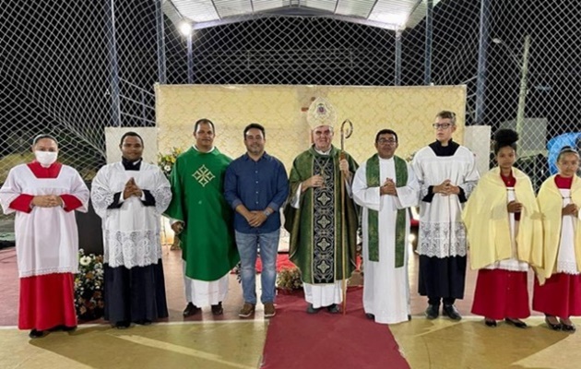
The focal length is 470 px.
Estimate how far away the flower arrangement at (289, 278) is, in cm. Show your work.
Endpoints: (289, 267), (289, 293)
Real size: about 27.0 cm
Apparent size = 293 - 267 = 26 px
Distance = focal length * real size / apparent size = 470 * 27.0 / 26 = 488.1 cm
